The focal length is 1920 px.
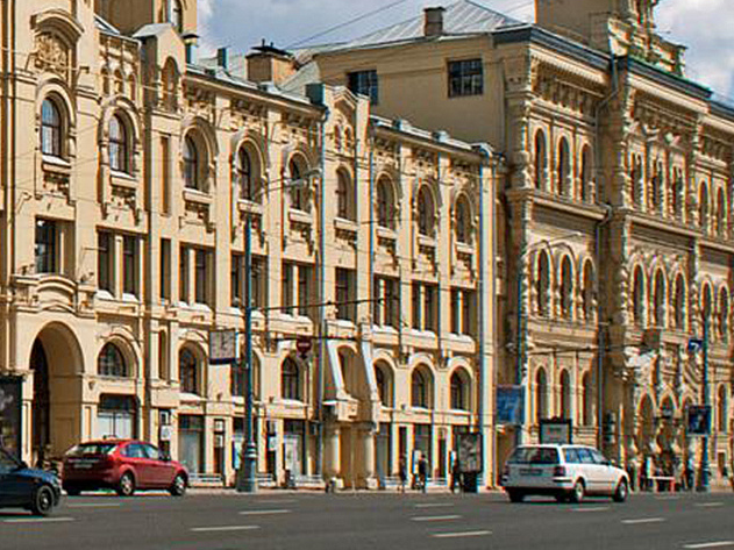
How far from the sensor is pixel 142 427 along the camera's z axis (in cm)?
5702

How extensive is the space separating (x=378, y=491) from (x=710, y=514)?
28822 mm

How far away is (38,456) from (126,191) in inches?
336

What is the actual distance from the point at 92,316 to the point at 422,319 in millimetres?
19422

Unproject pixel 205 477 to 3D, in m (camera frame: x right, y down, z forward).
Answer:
(-4.98, 6.24, 59.25)

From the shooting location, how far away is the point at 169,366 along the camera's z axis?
58273mm

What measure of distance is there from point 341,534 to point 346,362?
40.0m

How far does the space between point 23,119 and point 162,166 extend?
21.7 feet

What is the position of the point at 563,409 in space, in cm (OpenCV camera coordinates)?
(816, 560, 7975)

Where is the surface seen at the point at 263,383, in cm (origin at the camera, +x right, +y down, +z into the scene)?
(-335, 350, 6209)

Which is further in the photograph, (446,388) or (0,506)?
(446,388)

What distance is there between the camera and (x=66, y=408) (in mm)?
54885

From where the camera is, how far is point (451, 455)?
2863 inches

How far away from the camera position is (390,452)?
2718 inches

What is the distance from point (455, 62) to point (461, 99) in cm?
153

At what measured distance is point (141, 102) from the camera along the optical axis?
57764 mm

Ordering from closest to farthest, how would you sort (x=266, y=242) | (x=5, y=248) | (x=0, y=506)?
(x=0, y=506) < (x=5, y=248) < (x=266, y=242)

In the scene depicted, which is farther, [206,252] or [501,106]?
[501,106]

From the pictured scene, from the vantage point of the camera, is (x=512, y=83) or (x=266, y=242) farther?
(x=512, y=83)

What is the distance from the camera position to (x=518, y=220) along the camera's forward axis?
250 feet

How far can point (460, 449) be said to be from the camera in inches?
2663

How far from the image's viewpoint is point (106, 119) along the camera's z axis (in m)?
56.1

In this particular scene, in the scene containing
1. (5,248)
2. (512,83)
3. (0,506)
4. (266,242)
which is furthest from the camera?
(512,83)
